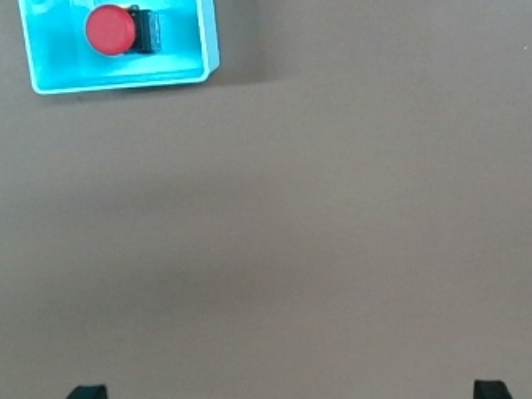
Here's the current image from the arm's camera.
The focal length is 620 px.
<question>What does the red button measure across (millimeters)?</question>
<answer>It's about 37 mm across.</answer>
